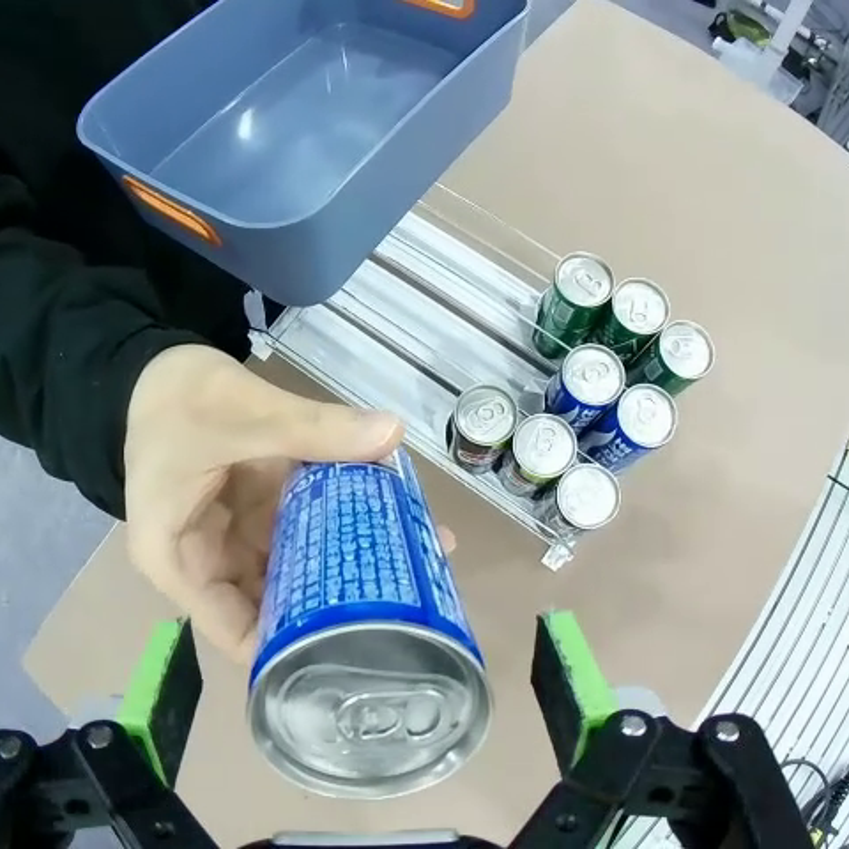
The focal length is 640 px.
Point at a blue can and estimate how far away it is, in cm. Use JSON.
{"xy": [361, 623], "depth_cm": 11.8}
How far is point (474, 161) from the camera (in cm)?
70.1
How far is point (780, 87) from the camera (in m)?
1.694
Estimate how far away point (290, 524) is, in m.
0.173
